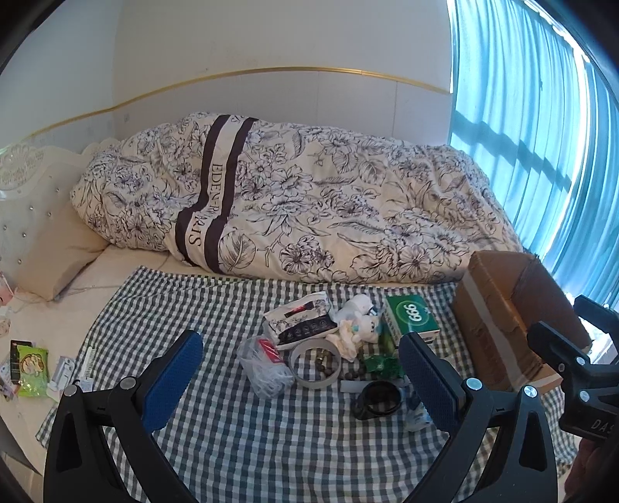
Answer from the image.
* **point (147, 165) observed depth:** 26.2 in
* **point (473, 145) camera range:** 40.6 in
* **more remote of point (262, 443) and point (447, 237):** point (447, 237)
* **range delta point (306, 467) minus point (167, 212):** -11.8 in
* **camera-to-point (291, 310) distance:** 15.2 in
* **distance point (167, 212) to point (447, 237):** 28.1 in
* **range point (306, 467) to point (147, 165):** 36.8 in
